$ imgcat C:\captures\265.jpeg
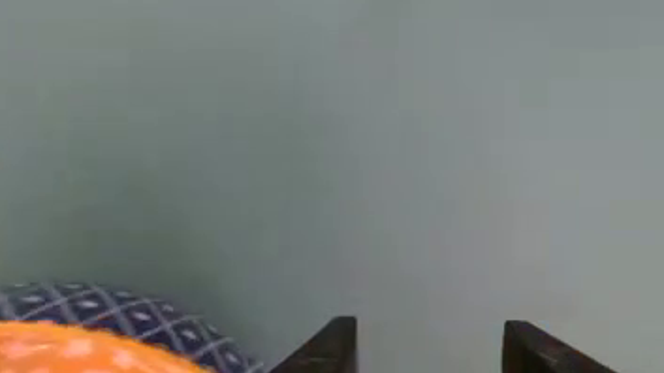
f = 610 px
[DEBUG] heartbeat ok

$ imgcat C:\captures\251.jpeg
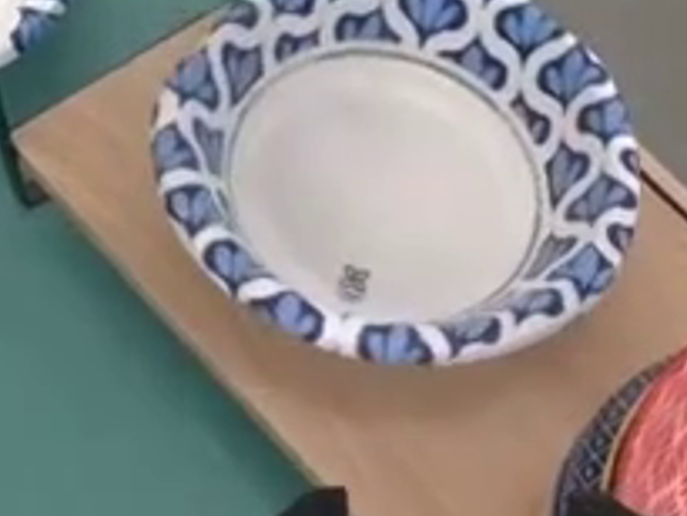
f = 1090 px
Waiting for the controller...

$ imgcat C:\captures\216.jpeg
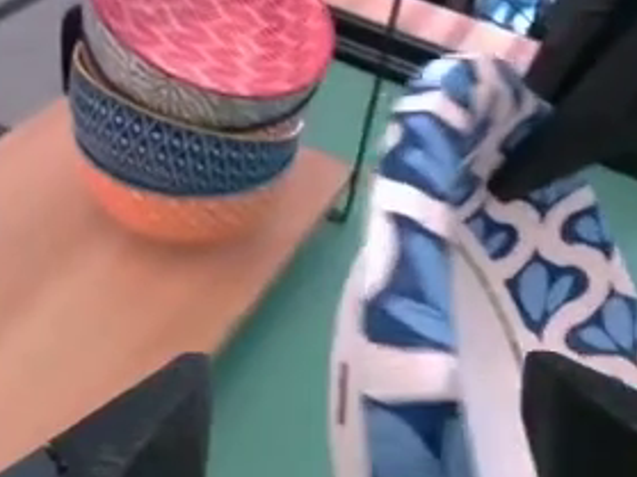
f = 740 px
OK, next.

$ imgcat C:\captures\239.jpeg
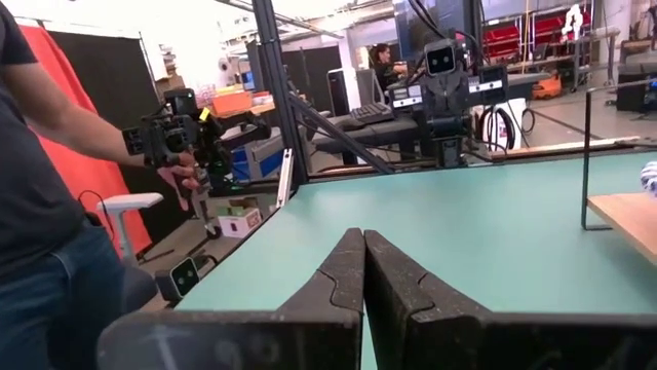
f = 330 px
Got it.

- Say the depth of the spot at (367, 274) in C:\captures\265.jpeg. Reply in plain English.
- The distance from the camera to the spot at (367, 274) in C:\captures\265.jpeg is 17.9 cm.
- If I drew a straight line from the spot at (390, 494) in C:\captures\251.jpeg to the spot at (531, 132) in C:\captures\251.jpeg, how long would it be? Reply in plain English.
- The spot at (531, 132) in C:\captures\251.jpeg lies at a distance from the spot at (390, 494) in C:\captures\251.jpeg of about 16.3 cm.
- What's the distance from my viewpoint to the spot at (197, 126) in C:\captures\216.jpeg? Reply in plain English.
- The distance between the camera and the spot at (197, 126) in C:\captures\216.jpeg comes out to 34.4 cm.
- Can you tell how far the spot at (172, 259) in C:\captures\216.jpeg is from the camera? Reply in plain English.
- The spot at (172, 259) in C:\captures\216.jpeg has a depth from the camera of 41.3 cm.
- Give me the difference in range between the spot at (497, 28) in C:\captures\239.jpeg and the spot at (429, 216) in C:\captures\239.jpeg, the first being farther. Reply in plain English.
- The distance from the camera to the spot at (497, 28) in C:\captures\239.jpeg minus the distance to the spot at (429, 216) in C:\captures\239.jpeg comes out to 426.3 cm.
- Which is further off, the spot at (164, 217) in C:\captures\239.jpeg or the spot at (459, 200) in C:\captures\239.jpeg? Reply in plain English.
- Ranking the spot at (164, 217) in C:\captures\239.jpeg and the spot at (459, 200) in C:\captures\239.jpeg by depth, the farther comes out as the spot at (164, 217) in C:\captures\239.jpeg.
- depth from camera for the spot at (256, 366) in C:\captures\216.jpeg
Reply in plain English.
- In camera coordinates, the spot at (256, 366) in C:\captures\216.jpeg has a depth of 42.7 cm.
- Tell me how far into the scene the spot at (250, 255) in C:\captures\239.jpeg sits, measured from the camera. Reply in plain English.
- The range from the camera to the spot at (250, 255) in C:\captures\239.jpeg is 55.4 cm.
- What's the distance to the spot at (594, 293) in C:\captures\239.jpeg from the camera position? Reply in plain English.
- The camera depth at the spot at (594, 293) in C:\captures\239.jpeg is 33.8 cm.
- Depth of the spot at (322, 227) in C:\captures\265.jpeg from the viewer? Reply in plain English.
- The camera depth at the spot at (322, 227) in C:\captures\265.jpeg is 17.4 cm.
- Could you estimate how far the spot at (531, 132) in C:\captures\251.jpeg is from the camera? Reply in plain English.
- Seen from the camera, the spot at (531, 132) in C:\captures\251.jpeg lies at a depth of 46.0 cm.
